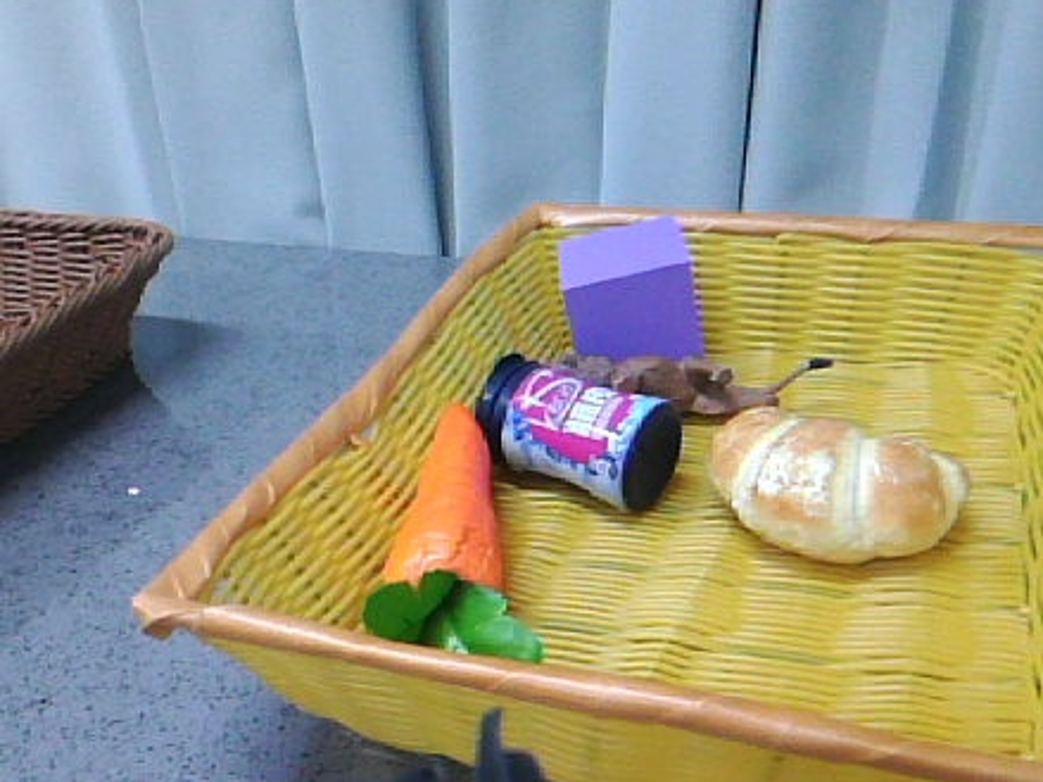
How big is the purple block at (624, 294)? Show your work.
Actual size ≈ 5.7 cm
Edges: (567, 304), (691, 284)
Size in pixels = √((691 − 567)² + (304 − 284)²) = 126 px
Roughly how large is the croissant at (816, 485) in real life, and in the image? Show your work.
Actual size ≈ 9.2 cm
Edges: (711, 458), (955, 521)
Size in pixels = √((955 − 711)² + (521 − 458)²) = 252 px
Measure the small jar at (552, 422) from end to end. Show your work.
Actual size ≈ 8.7 cm
Edges: (481, 399), (675, 464)
Size in pixels = √((675 − 481)² + (464 − 399)²) = 205 px
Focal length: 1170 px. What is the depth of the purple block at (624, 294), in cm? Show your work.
Depth = focal length × actual size / size in pixels = 1170 × 5.7 / 126 = 52.9 cm
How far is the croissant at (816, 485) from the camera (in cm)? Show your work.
Depth = focal length × actual size / size in pixels = 1170 × 9.2 / 252 = 42.7 cm
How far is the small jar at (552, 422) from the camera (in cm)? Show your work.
Depth = focal length × actual size / size in pixels = 1170 × 8.7 / 205 = 49.7 cm
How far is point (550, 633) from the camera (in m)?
0.422
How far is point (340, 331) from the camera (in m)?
0.697
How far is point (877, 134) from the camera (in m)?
0.677
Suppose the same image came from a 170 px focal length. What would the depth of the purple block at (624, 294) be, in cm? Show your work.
Depth = focal length × actual size / size in pixels = 170 × 5.7 / 126 = 7.7 cm
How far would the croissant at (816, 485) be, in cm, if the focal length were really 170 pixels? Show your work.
Depth = focal length × actual size / size in pixels = 170 × 9.2 / 252 = 6.2 cm
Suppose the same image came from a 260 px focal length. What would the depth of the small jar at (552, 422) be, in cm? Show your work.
Depth = focal length × actual size / size in pixels = 260 × 8.7 / 205 = 11.0 cm
